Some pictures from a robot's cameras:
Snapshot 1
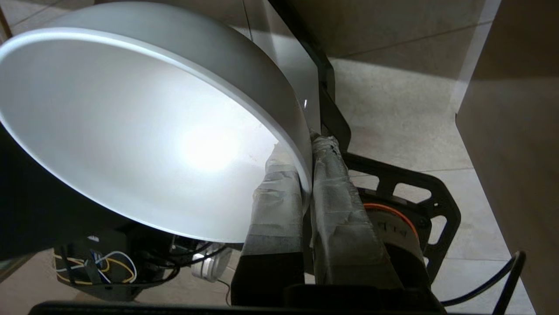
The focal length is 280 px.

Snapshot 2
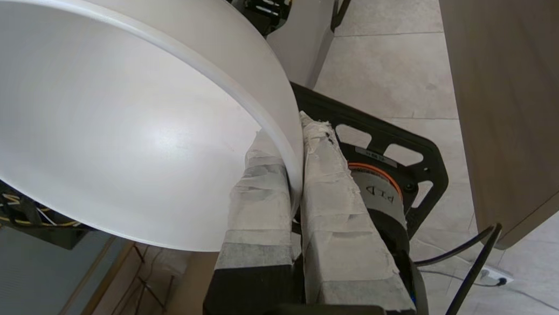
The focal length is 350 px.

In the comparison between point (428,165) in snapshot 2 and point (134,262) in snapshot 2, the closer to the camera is point (428,165) in snapshot 2.
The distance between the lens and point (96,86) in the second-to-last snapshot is 4.8 inches.
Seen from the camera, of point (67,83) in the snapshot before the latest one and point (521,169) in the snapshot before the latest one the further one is point (521,169) in the snapshot before the latest one.
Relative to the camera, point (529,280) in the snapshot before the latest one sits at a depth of 11.7 inches.
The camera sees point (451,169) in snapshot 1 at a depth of 28.5 inches.
